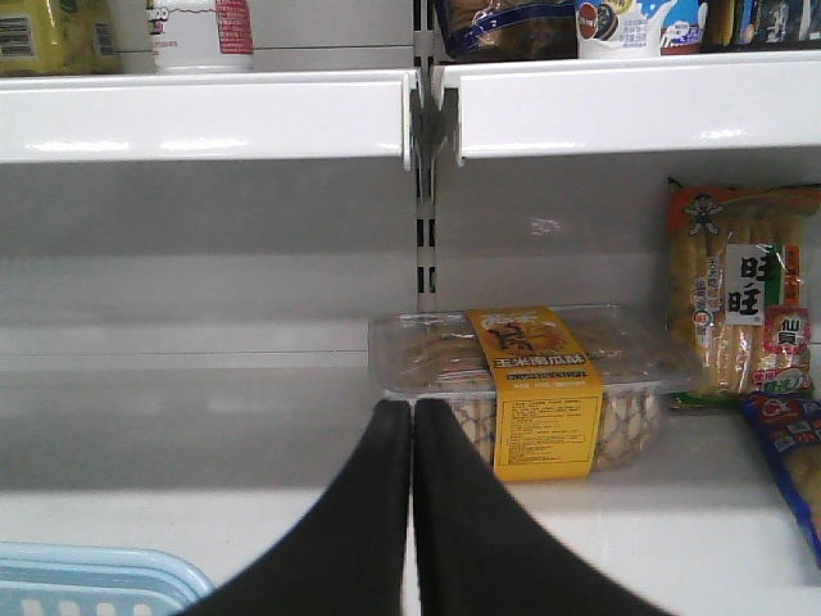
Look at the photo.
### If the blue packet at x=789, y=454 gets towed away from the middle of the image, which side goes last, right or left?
Left

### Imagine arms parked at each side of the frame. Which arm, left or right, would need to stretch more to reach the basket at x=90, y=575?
Right

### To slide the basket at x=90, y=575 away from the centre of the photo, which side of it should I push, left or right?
Right

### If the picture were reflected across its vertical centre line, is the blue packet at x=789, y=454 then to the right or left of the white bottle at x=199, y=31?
Left

